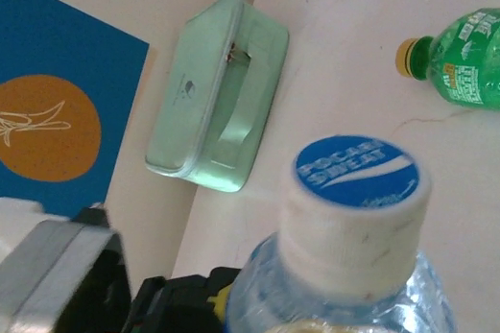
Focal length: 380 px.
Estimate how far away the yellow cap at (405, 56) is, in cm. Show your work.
Actual size ≈ 2.6 cm
Edge pixels: (403, 75), (408, 40)
Size in pixels = √((408 - 403)² + (75 - 40)²) = 35 px
Distance from the camera = focal length · actual size / size in pixels = 380 · 2.6 / 35 = 28.2 cm
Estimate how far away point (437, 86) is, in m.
0.267
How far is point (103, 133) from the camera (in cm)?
61.5
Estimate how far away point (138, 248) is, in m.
0.684
